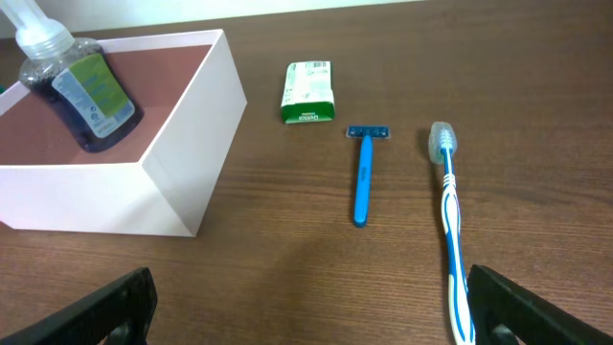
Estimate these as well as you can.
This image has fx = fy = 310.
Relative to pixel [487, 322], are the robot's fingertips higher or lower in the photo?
higher
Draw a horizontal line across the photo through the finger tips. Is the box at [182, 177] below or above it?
above
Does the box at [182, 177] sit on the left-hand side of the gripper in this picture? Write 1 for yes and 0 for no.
1
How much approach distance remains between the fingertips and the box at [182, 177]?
14.5 cm
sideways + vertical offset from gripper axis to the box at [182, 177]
left by 9.5 cm, down by 3.3 cm
